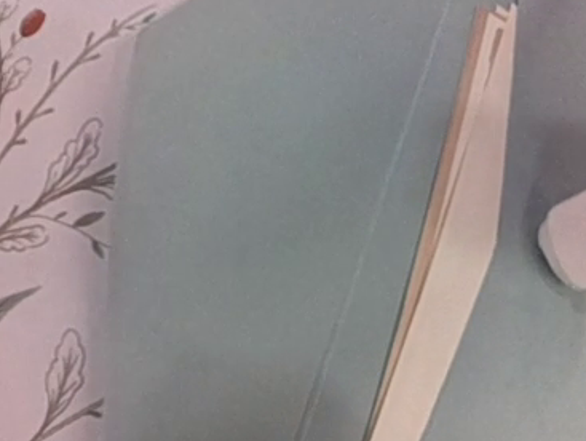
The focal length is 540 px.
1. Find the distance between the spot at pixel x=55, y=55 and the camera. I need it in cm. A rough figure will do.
11 cm.
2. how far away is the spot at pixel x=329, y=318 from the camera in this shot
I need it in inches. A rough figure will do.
4 in.
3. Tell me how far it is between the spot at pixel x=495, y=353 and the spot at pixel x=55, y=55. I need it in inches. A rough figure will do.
5 in.
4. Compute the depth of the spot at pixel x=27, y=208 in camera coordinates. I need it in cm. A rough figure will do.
10 cm.
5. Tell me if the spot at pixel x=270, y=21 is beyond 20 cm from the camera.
No.
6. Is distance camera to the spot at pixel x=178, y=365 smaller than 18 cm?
Yes.
